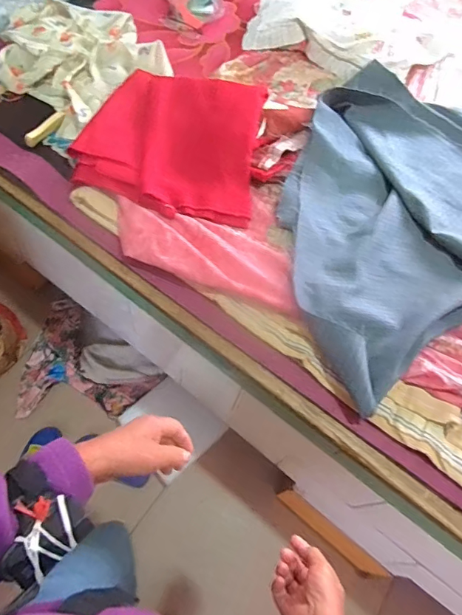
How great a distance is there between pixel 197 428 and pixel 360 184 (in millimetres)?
831

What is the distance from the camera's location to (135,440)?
48.1cm

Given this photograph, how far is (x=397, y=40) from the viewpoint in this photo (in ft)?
3.814

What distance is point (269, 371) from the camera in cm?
77.8

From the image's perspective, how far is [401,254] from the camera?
0.844 metres

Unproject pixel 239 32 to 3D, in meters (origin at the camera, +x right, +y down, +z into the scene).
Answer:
(0.023, -0.793, 1.202)

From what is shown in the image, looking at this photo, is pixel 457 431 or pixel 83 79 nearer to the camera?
pixel 457 431

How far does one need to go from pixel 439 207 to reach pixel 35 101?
3.036 feet

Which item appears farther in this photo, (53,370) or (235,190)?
(53,370)

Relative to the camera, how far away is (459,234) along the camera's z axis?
34.44 inches

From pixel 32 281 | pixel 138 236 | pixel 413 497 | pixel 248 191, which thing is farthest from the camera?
pixel 32 281

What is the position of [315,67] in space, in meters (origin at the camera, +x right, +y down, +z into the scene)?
(0.224, -0.645, 1.144)

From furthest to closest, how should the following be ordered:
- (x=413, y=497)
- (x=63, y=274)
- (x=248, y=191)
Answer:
1. (x=63, y=274)
2. (x=248, y=191)
3. (x=413, y=497)

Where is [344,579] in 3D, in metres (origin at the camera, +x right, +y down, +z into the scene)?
(0.293, 0.714, 1.321)

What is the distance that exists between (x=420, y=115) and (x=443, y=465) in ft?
2.582

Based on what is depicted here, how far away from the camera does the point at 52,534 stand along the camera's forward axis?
39.0 centimetres

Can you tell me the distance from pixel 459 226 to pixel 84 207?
2.417ft

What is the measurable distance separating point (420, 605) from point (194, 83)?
141.3 cm

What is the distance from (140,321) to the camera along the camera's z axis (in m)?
1.316

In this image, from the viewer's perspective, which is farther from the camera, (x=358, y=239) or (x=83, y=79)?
(x=83, y=79)

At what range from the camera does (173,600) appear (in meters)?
1.196

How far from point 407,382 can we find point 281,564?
0.331 m

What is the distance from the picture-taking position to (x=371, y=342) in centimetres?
73.9
